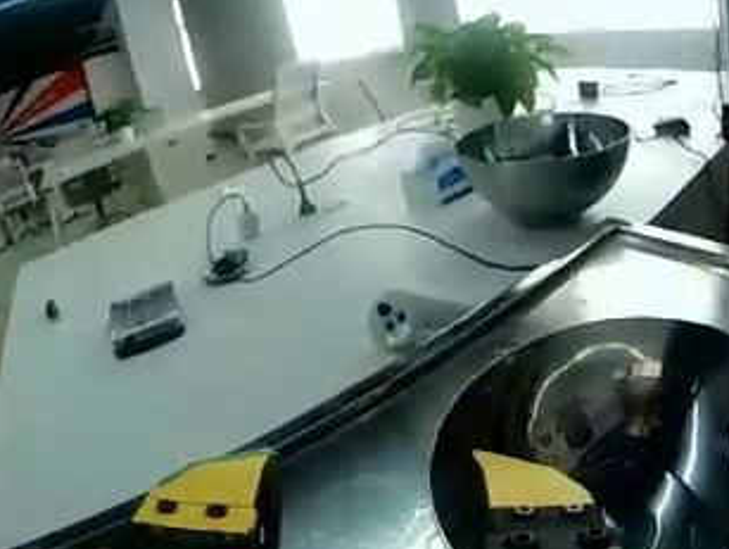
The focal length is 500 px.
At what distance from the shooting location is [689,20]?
1886 millimetres

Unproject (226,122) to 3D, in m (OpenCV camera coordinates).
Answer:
(-1.151, -1.259, 3.944)

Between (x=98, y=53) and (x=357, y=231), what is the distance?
6099 millimetres

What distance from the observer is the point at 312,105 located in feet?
10.348

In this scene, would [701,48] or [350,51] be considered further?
[350,51]

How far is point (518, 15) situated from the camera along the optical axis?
2.721m

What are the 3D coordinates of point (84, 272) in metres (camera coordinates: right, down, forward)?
(-0.623, 0.004, 0.996)

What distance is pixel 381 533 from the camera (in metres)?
0.289

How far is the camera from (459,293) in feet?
2.008

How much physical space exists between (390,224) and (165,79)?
5.344m

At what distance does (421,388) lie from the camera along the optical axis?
0.407m

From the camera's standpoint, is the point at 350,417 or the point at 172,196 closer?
the point at 350,417

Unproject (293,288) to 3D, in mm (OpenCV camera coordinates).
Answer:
(-102, 21, 718)

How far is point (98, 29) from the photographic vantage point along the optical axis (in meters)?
5.206

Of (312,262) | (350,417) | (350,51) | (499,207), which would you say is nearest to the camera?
(350,417)

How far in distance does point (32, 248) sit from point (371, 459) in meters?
5.322

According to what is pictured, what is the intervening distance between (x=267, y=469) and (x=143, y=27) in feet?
20.047

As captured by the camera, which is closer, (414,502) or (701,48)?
(414,502)

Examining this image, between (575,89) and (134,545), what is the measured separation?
183.7 cm

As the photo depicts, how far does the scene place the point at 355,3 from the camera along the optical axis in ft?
12.524

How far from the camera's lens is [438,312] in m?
0.523

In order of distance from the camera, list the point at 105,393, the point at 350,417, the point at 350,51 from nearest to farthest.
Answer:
the point at 350,417, the point at 105,393, the point at 350,51

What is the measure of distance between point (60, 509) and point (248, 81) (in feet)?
19.422
